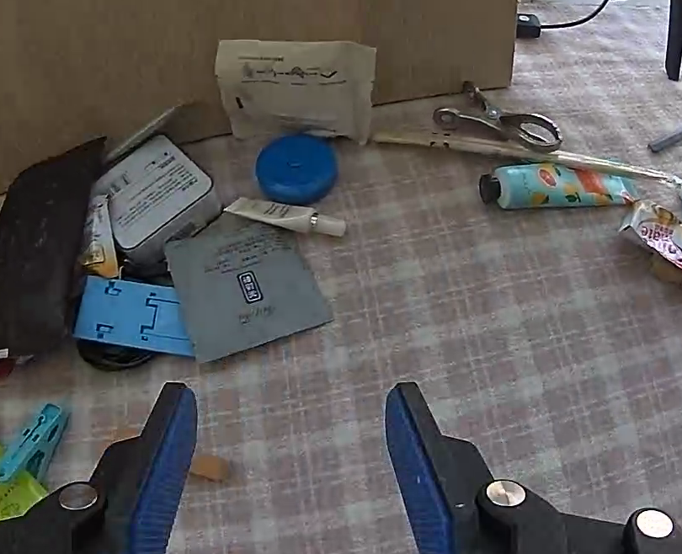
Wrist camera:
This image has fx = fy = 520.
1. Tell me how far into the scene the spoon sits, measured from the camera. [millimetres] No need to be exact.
I don't see any spoon in this image.
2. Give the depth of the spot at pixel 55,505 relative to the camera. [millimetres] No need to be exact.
roughly 68 mm
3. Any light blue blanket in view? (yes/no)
no
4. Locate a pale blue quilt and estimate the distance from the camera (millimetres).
I can't answer that: there isn't a pale blue quilt in the photo.
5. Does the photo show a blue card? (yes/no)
yes
